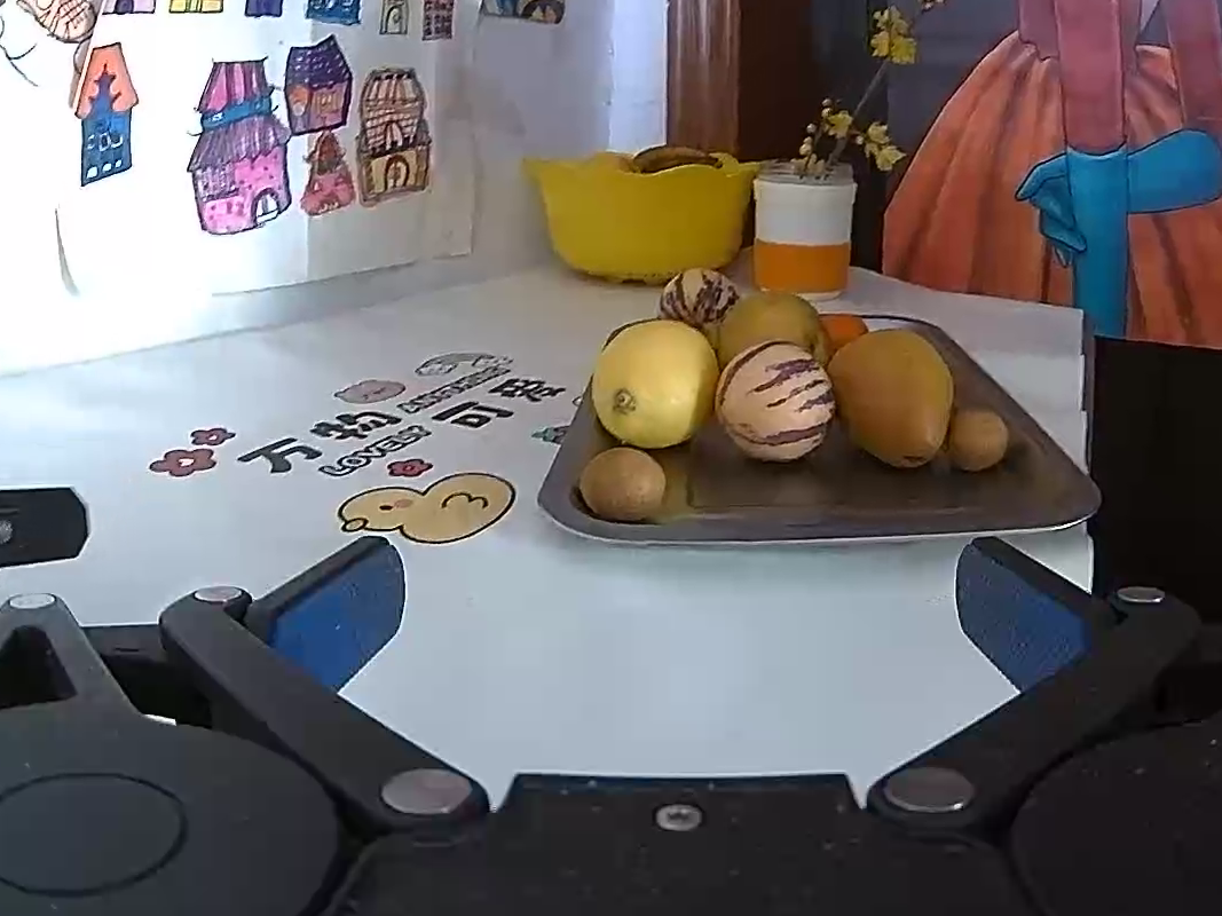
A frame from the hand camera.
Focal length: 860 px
Q1. Between the brown fruit at pixel (896,388) and the yellow bowl at pixel (615,223), which one is actually smaller?
A1. The brown fruit

Q2. Which direction, right or left, gets the metal tray at pixel (864,487) over to the yellow bowl at pixel (615,223)?
A2. Left

Q3. So the gripper opens to 3cm. Is the striped melon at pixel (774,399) too wide for it?
A3. Yes

Q4. If someone slid the striped melon over to the yellow bowl at pixel (615,223), would it travel up or down in the frame?
A4. Up

Q5. Suppose the yellow bowl at pixel (615,223) doesn't move. Would the yellow lemon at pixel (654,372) have to travel farther from the camera or closer to the camera to reach it?
A5. Farther

Q6. Tell me the move, in the camera's own directions (left/right, up/down, forward/back), that brings the brown fruit at pixel (896,388) to where the striped melon at pixel (774,399) is.
A6. 5.1cm left, 0.4cm down, 0.2cm back

Q7. The metal tray at pixel (864,487) stays put while the yellow bowl at pixel (615,223) is moved to it. Is that move closer to the camera or farther from the camera?
A7. Closer

